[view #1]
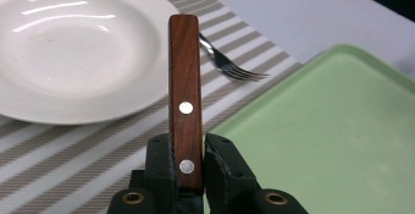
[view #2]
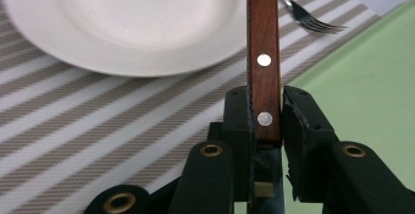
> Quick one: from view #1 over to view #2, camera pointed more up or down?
down
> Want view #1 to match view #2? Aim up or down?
down
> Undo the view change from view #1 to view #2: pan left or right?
right
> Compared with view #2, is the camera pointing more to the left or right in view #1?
right
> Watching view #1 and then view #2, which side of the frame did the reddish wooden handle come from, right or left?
left
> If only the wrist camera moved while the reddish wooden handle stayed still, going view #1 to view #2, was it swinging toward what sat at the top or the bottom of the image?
the bottom
